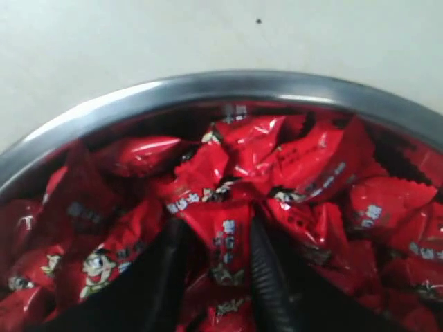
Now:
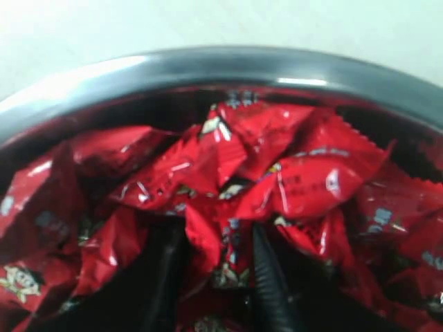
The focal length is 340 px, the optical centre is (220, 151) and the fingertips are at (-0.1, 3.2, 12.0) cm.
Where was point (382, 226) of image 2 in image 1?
[373, 220]
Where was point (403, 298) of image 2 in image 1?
[395, 286]
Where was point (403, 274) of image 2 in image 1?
[394, 264]
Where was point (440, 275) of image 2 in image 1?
[425, 264]
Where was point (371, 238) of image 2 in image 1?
[364, 232]
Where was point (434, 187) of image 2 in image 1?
[418, 186]
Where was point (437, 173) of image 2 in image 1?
[421, 175]
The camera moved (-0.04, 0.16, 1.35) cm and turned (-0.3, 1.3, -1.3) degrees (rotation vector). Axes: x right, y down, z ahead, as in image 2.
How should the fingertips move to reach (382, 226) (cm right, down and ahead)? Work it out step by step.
Same point in image 1: (373, 220)
Lens distortion: small
Without the rotation = (373, 220) rotated by (0.3, -1.3, 1.3) degrees = (362, 221)
Parallax in x = 362 − 382 = -20 px
Pixels from centre = 362 − 220 = 142 px
Depth = (focal length × move right − pixels from centre × move ahead) / parallax = (340 × (-0.04) − 142 × 1.35) / (-20) = (-13.6 − 191.7) / (-20) = -205.3 / (-20) = 10.3 cm
Right of the camera = (x − centre x) × depth / focal length = (382 − 220) × 10.3 / 340 = 4.9 cm
Down from the camera = (y − centre y) × depth / focal length = (226 − 151) × 10.3 / 340 = 2.3 cm
Offset = (right, down, depth) − fingertips = (4.9, 2.3, 10.3) − (-0.1, 3.2, 12.0) = (5.0, -0.9, -1.7) cm
Would the fingertips close on that exact spot? maybe
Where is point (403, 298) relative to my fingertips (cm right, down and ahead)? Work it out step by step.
Same point in image 1: (395, 286)
Lens distortion: small
Without the rotation = (395, 286) rotated by (0.3, -1.3, 1.3) degrees = (382, 286)
Parallax in x = 382 − 403 = -21 px
Pixels from centre = 382 − 220 = 162 px
Depth = (focal length × move right − pixels from centre × move ahead) / parallax = (340 × (-0.04) − 162 × 1.35) / (-21) = (-13.6 − 218.7) / (-21) = -232.3 / (-21) = 11.1 cm
Right of the camera = (x − centre x) × depth / focal length = (403 − 220) × 11.1 / 340 = 6.0 cm
Down from the camera = (y − centre y) × depth / focal length = (298 − 151) × 11.1 / 340 = 4.8 cm
Offset = (right, down, depth) − fingertips = (6.0, 4.8, 11.1) − (-0.1, 3.2, 12.0) = (6.1, 1.6, -0.9) cm
Would the fingertips close on that exact spot? no
